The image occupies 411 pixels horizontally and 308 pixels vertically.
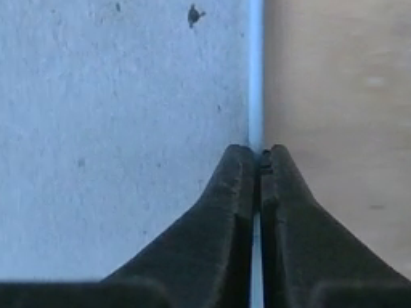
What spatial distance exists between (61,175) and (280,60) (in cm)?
5.4

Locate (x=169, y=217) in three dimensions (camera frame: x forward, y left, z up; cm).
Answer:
(16.1, 0.8, -1.4)

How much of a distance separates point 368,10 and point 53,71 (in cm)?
6.8

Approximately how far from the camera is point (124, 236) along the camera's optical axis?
0.533 ft

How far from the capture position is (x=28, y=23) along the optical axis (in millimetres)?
145

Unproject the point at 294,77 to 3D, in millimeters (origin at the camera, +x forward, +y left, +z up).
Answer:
(153, -20, 17)

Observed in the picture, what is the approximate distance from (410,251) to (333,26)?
0.196ft

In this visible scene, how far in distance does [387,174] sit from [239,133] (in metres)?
0.037

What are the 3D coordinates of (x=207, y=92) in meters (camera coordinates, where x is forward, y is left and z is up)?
(0.151, -0.001, 0.014)

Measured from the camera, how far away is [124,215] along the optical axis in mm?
160

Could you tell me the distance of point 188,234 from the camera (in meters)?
0.097

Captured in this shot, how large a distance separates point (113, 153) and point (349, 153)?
53 mm

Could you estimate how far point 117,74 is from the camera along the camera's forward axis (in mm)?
149

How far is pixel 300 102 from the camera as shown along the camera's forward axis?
0.508 feet

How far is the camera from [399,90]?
0.155 meters

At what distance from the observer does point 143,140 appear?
154 millimetres

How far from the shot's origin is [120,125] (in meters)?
0.153

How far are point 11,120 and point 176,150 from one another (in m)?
0.035
